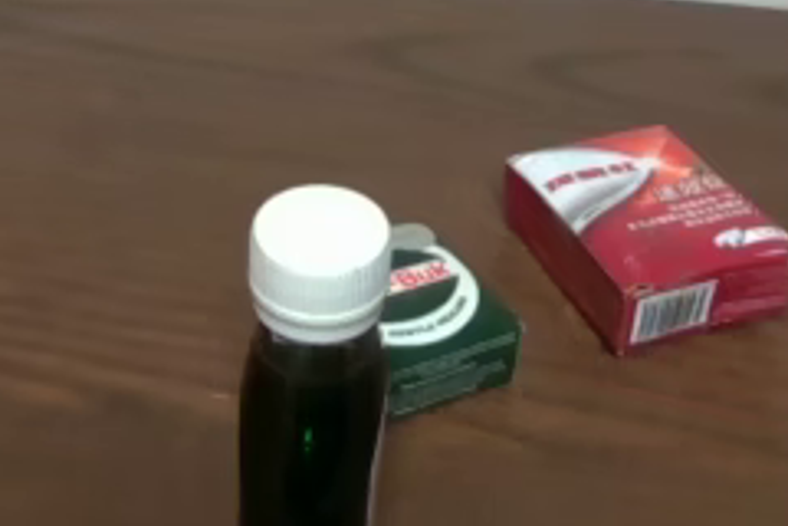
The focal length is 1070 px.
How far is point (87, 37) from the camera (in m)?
0.526
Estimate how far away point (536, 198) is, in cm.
38.5
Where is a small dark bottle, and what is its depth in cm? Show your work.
Location: (316, 241)
Endpoints: (241, 407), (382, 411)
Span in pixels = √((382 − 241)² + (411 − 407)²) = 141 px
True span ≈ 3.0 cm
Distance from the camera = focal length × true span / span in pixels = 1070 × 3.0 / 141 = 22.8 cm
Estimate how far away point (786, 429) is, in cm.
33.3
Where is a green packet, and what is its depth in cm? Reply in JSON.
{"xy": [448, 323], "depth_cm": 32.4}
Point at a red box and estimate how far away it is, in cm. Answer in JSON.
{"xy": [674, 264], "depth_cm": 34.9}
